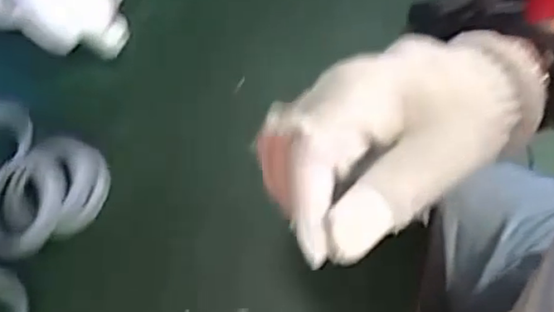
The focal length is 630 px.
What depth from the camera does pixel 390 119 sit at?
10.80 inches

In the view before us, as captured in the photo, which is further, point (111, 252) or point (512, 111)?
point (111, 252)

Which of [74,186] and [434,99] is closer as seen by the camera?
[434,99]

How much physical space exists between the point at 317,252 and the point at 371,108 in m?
0.067

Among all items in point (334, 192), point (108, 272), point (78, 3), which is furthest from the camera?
point (78, 3)

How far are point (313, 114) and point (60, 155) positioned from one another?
218 millimetres

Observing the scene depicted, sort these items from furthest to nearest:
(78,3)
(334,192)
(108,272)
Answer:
(78,3)
(108,272)
(334,192)

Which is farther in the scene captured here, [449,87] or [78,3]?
[78,3]

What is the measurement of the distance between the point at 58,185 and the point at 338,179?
0.708ft

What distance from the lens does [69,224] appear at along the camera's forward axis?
40.2 cm

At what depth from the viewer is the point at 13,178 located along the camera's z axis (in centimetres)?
41.4

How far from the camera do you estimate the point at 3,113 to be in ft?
1.465

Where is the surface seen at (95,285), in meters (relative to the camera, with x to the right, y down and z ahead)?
(-0.112, 0.079, 0.398)

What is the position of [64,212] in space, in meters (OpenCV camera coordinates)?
(-0.135, 0.035, 0.403)

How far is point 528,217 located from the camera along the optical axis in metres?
0.531

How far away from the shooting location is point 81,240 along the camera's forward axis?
0.410m

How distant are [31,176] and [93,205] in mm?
44

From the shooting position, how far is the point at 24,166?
414mm

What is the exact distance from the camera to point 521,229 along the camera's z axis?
1.725ft

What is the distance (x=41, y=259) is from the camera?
1.299 feet

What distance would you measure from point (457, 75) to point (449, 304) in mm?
262

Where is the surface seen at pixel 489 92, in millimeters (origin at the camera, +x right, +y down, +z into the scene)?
(99, -30, 287)

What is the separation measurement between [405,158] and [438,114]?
0.026 m
